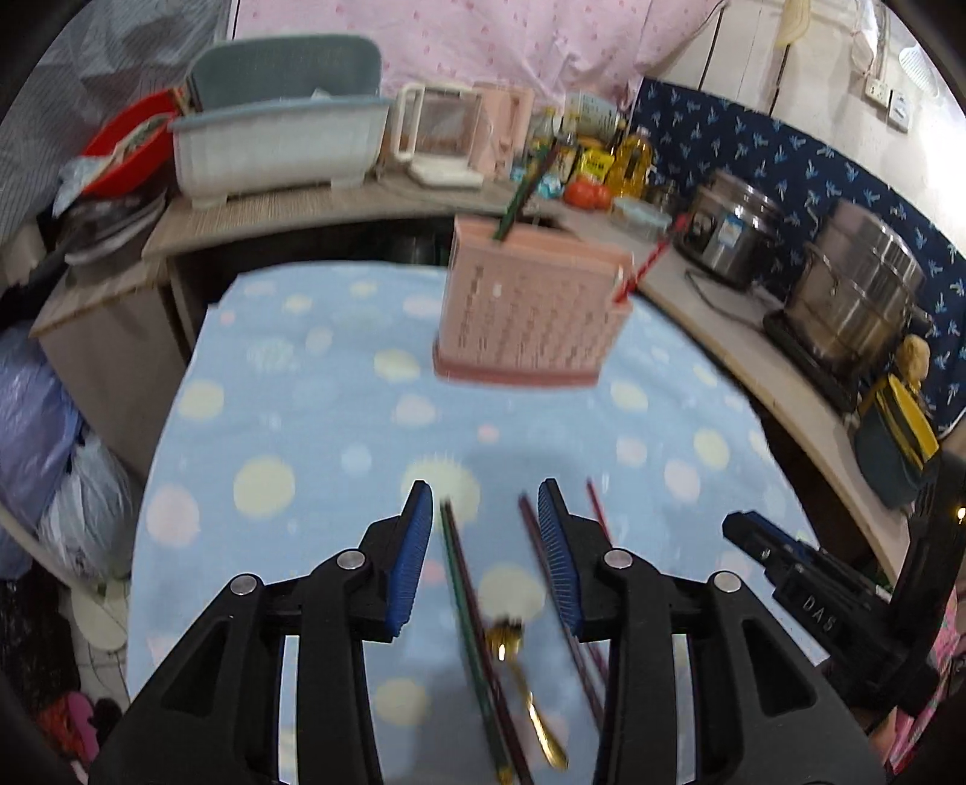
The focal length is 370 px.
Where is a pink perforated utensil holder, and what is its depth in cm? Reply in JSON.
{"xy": [529, 308], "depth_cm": 32.0}
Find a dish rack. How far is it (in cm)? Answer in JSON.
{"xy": [278, 151], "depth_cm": 44.5}
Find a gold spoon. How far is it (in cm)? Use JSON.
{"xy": [526, 683], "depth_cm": 18.4}
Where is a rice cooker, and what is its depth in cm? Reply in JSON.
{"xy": [731, 232], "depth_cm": 66.6}
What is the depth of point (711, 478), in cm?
34.3
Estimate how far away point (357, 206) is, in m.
0.52
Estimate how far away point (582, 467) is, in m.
0.32
